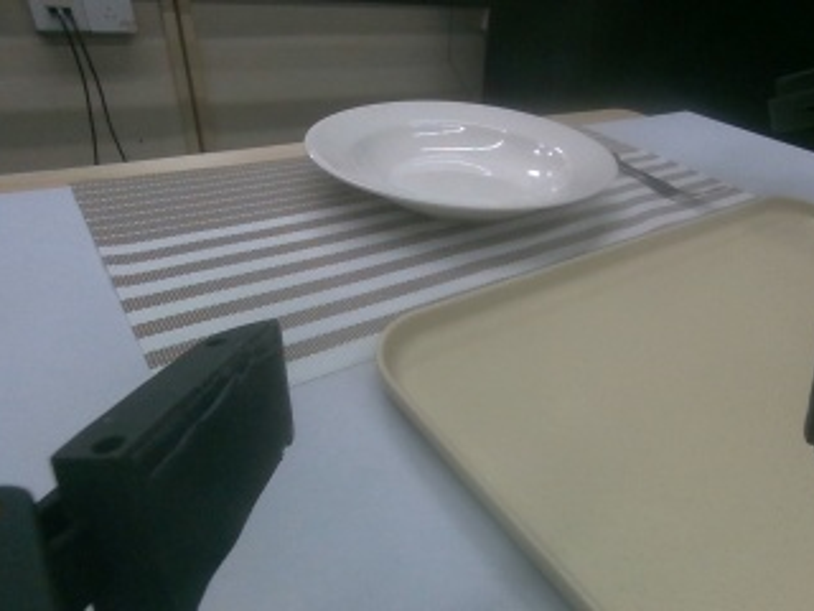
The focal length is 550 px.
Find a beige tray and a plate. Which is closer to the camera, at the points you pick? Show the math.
Beige tray: pixel (601, 383), depth ≈ 23.5 cm
Plate: pixel (474, 161), depth ≈ 43.5 cm
Comparison: 23.5 < 43.5
Closer: beige tray
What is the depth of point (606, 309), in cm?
28.4
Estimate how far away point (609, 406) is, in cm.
22.3
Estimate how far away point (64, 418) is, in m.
0.192
